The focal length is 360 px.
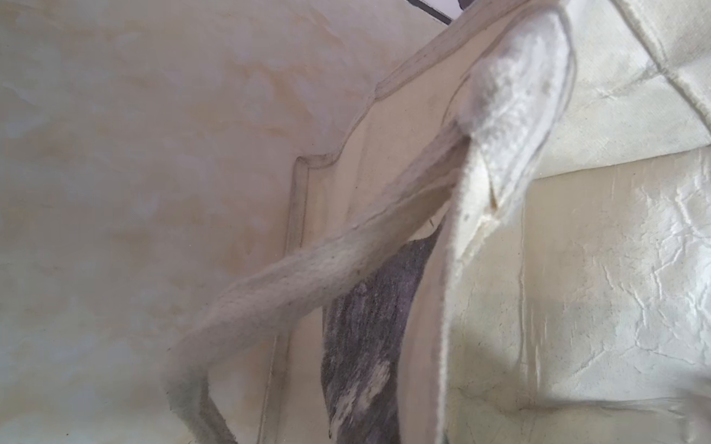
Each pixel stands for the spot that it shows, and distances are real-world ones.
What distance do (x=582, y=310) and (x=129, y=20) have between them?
410 millimetres

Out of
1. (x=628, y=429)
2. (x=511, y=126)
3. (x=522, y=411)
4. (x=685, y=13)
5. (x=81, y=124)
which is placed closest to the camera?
(x=511, y=126)

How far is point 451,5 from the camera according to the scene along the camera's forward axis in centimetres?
53.6

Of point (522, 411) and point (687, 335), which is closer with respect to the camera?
point (687, 335)

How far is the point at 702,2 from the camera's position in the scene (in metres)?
0.12

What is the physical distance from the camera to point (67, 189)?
0.28 m

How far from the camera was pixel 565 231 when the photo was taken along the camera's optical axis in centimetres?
24.5

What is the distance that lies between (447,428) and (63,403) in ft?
0.81

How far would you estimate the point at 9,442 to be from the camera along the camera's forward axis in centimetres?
23.2

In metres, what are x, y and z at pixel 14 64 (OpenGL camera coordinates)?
(-0.225, 0.098, -0.290)

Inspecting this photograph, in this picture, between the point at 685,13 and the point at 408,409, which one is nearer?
the point at 408,409

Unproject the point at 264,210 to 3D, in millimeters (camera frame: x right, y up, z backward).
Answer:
(-75, 9, -331)

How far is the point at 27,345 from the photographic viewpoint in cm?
24.7

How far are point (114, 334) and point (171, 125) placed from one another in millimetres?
153

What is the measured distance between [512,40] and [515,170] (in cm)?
2.4

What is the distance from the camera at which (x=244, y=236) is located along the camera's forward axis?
12.52 inches

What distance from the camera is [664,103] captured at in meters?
0.16

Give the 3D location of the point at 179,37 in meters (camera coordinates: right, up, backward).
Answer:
(-0.145, 0.146, -0.344)

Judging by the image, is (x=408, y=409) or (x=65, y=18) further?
(x=65, y=18)

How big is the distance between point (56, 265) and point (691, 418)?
1.380 feet

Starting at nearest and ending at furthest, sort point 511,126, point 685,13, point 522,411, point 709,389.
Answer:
1. point 511,126
2. point 685,13
3. point 709,389
4. point 522,411

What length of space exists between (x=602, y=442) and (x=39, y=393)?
360 millimetres

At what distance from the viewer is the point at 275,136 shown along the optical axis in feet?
1.17
